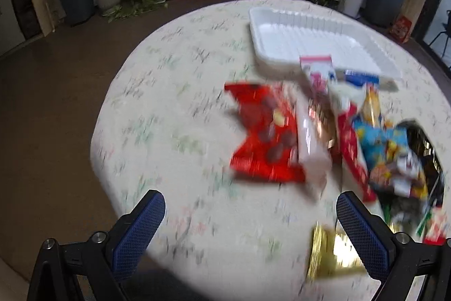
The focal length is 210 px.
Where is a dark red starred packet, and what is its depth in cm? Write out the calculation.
Location: (268, 153)
Edges: (261, 84), (268, 180)
Apparent size = √((268 - 261)² + (180 - 84)²) = 96 px
Real size ≈ 9.0 cm
Depth = focal length × real size / apparent size = 210 × 9.0 / 96 = 19.7 cm
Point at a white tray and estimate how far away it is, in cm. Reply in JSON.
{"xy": [283, 36], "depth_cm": 34.8}
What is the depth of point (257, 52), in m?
0.26
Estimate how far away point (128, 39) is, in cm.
117.4
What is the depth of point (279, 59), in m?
0.26
